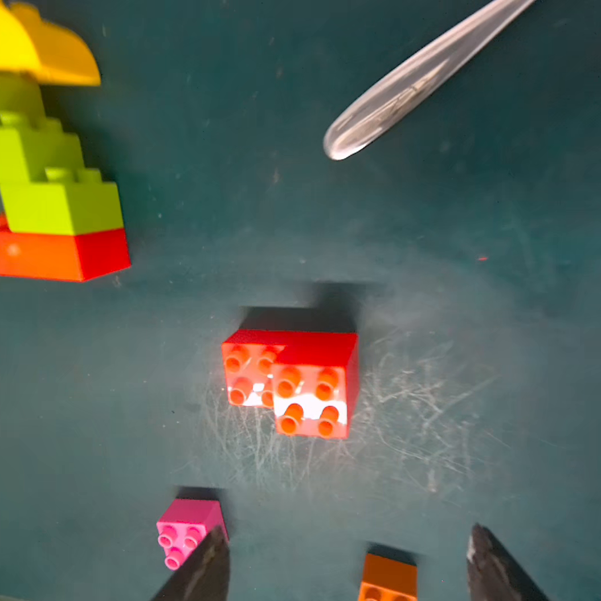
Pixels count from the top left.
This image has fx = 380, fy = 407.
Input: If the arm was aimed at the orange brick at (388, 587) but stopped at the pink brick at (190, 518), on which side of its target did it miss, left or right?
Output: left
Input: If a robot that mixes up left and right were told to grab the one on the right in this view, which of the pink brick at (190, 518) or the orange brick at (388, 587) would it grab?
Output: the pink brick
